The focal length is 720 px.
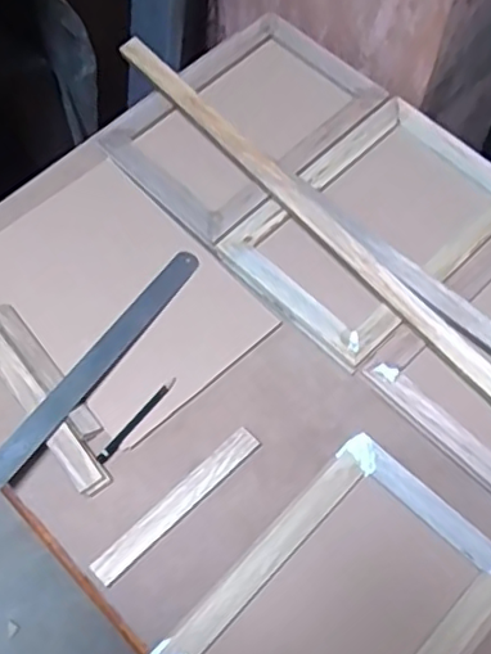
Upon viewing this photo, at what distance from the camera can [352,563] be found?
2.179 ft

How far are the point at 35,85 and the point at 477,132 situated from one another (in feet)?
2.177

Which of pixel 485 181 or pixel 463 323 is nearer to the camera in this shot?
pixel 463 323

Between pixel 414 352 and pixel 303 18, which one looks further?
pixel 303 18

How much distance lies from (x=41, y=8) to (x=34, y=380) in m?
0.597

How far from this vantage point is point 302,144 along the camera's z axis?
2.859ft

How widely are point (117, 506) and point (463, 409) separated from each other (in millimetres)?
356

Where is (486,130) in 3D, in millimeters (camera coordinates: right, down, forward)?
(353, -286, 1074)

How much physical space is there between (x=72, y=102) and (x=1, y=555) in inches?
34.72

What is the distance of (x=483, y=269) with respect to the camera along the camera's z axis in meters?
0.791

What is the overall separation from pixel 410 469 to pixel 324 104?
18.05 inches

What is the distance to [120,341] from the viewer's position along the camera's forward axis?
2.469 feet

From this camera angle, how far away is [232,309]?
2.552 feet

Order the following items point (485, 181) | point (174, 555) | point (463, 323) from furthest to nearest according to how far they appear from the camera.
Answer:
point (485, 181)
point (463, 323)
point (174, 555)

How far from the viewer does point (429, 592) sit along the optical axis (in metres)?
0.650

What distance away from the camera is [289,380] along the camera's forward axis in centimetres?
74.7

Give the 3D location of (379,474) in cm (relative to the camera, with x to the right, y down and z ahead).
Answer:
(13.1, 14.4, 68.9)

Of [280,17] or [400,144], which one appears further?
[280,17]

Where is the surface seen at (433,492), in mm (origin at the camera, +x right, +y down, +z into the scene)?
(183, 161, 686)

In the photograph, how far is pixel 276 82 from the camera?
36.16 inches

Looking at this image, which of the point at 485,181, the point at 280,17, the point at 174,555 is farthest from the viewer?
the point at 280,17

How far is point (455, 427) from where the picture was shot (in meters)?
0.706

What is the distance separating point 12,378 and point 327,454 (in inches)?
13.24
